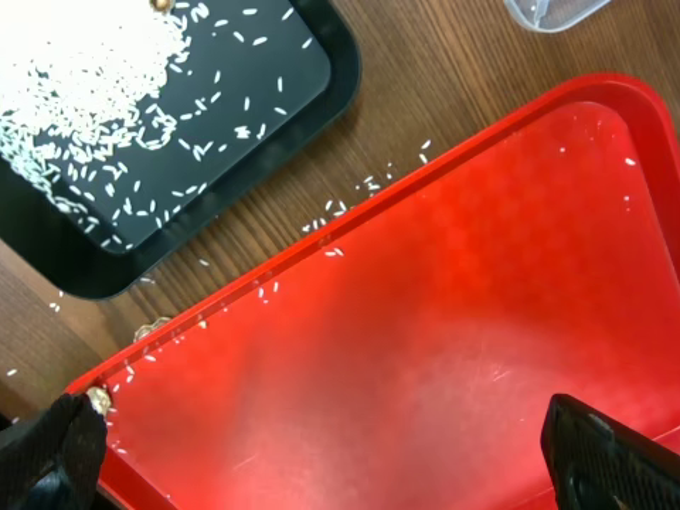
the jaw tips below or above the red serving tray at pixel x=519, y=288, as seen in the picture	below
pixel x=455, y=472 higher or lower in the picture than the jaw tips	lower
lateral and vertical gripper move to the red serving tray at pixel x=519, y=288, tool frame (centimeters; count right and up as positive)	[12.4, -7.4]
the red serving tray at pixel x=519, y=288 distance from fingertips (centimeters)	23.2
